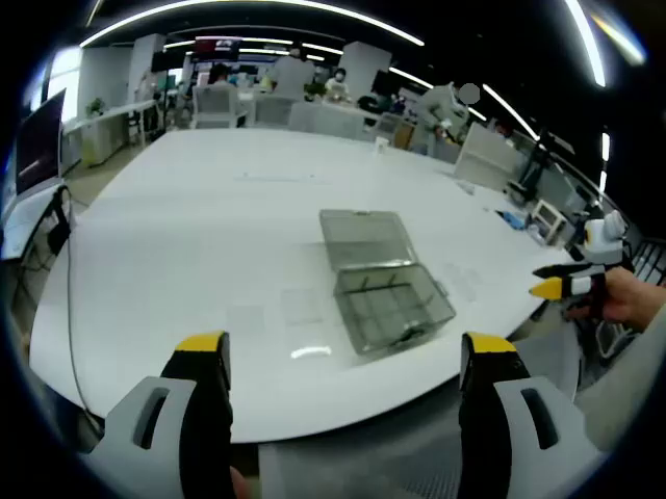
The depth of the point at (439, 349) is 11.6 inches.
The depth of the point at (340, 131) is 46.8 inches.
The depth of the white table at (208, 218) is 15.5 inches.
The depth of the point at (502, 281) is 18.9 inches.
